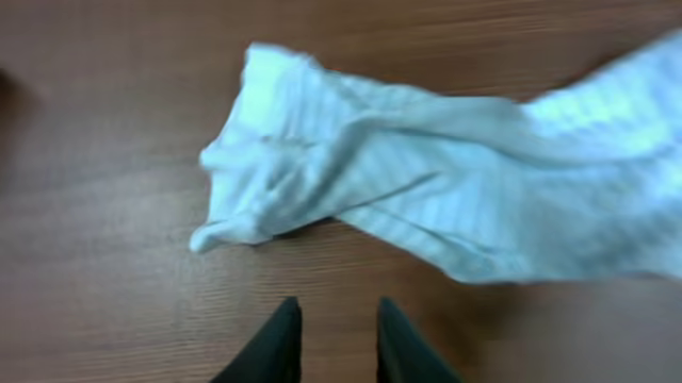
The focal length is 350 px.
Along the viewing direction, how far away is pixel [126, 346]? I'd estimate 0.186 metres.
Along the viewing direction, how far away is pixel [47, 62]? I'd estimate 0.207 metres.
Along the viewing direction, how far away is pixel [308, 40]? I'd estimate 0.202 metres.
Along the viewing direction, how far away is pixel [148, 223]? I'd estimate 0.193 metres.
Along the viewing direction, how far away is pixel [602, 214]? I'd estimate 0.181 metres.
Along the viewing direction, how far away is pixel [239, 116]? I'd estimate 0.195 metres.
